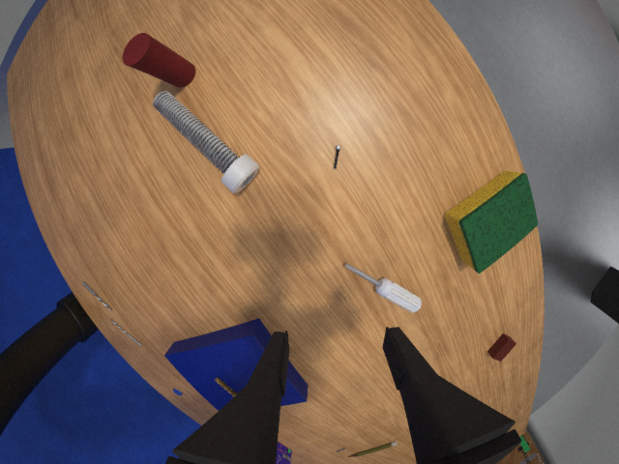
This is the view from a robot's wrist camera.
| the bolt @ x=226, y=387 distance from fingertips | 21.6 cm |
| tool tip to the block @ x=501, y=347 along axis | 9.9 cm |
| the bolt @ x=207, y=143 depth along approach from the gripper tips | 10.0 cm |
